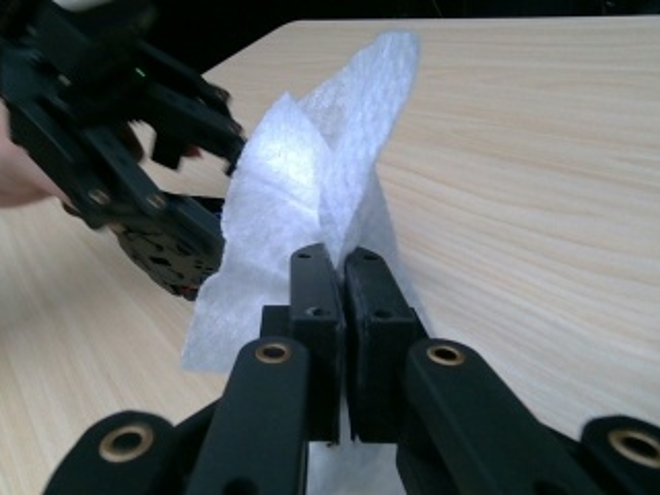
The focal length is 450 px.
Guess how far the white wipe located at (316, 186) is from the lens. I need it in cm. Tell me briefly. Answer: About 13.3 cm.
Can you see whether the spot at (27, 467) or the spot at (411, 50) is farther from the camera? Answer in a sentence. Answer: The spot at (27, 467) sits farther back.
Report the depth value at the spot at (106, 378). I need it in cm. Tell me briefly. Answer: About 23.4 cm.
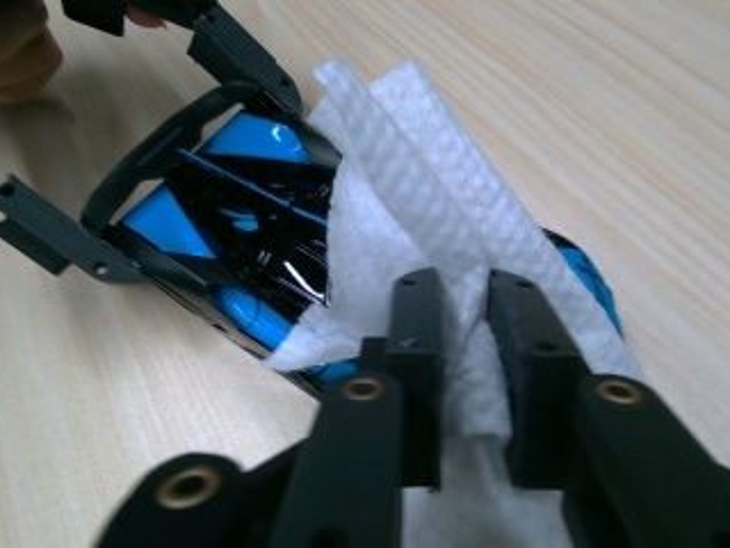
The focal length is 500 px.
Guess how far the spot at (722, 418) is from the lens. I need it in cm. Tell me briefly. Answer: About 11.7 cm.
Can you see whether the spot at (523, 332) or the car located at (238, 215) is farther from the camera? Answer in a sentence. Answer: The car located at (238, 215) sits farther back.
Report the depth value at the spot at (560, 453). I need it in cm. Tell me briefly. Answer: About 7.0 cm.
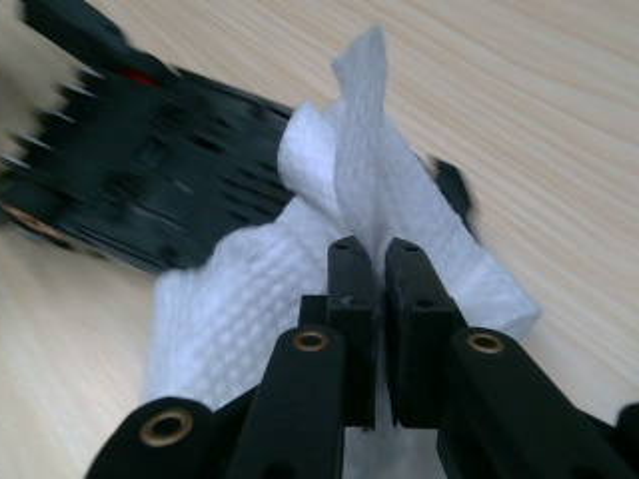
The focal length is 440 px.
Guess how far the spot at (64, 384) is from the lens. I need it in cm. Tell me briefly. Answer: About 13.3 cm.
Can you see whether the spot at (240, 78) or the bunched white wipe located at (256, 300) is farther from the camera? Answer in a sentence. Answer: The spot at (240, 78) sits farther back.
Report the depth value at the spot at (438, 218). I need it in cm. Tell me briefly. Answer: About 11.1 cm.
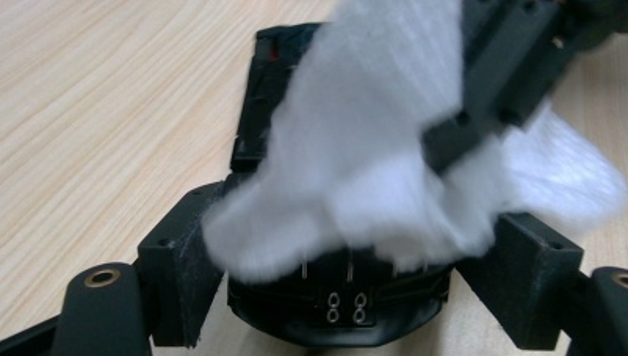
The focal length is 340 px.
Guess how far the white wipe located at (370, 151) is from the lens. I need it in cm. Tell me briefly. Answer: About 6.6 cm.
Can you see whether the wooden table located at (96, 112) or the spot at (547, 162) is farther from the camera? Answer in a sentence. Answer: The wooden table located at (96, 112) sits farther back.
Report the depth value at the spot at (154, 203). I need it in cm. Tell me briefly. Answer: About 14.5 cm.
